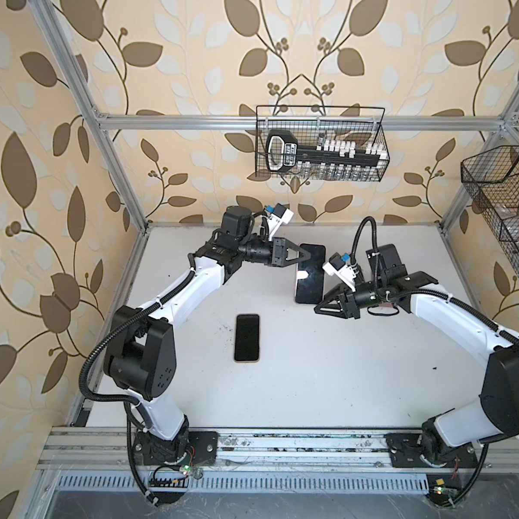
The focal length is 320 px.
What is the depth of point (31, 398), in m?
0.72
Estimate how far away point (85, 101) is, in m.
0.88
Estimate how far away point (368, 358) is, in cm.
89.8
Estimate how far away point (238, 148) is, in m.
1.01
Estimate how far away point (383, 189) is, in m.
1.14
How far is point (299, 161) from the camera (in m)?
0.87
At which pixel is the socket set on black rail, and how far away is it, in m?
(345, 160), 0.852 m
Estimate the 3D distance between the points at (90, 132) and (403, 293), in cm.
96.5
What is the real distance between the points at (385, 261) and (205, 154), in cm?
67.2
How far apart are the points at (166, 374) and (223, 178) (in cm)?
75.8
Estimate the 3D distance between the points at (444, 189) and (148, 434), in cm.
115.1
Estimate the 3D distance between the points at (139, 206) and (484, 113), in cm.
117.4
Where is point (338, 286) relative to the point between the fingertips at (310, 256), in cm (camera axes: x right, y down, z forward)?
6.9, 7.2, 1.1
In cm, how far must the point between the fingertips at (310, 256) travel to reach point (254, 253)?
13.7
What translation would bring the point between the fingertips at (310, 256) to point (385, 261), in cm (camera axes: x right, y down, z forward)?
15.3, 1.2, -7.6
